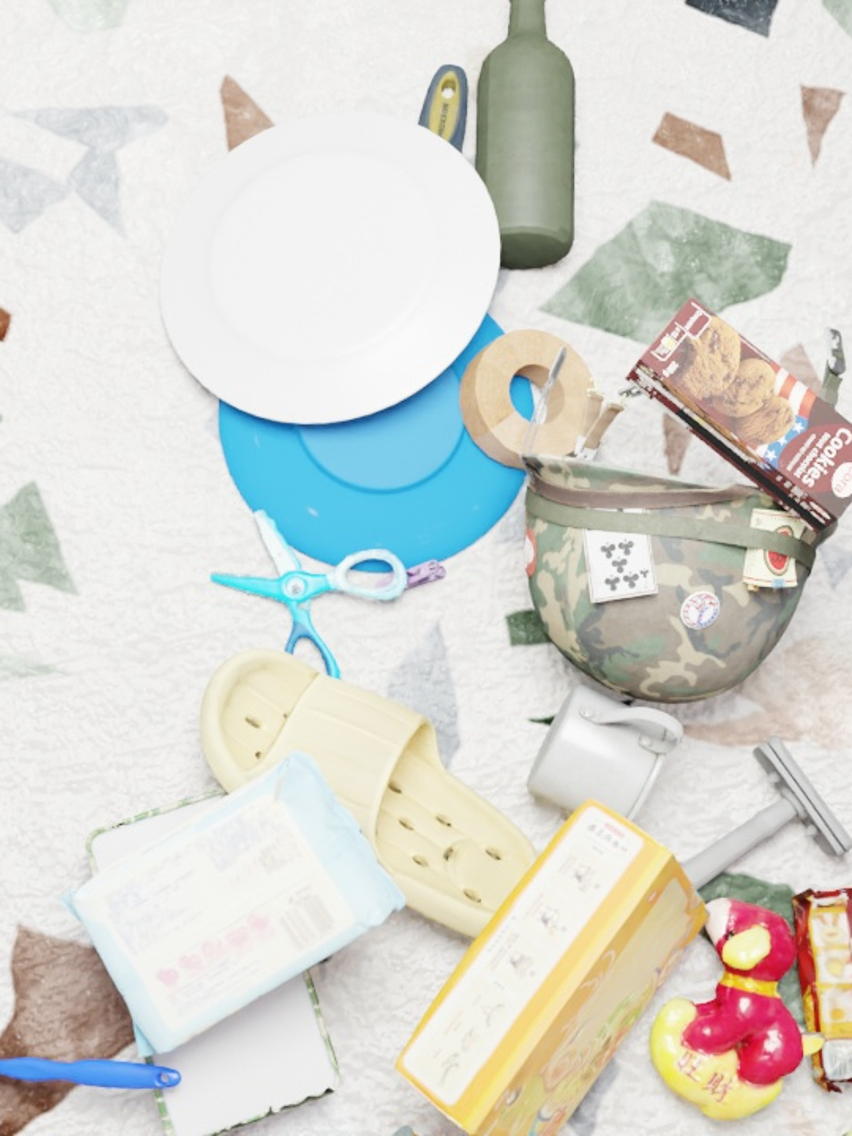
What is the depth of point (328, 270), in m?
0.991
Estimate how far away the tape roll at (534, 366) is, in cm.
100.8
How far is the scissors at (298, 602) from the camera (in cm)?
98.2
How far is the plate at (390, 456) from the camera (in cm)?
101.1
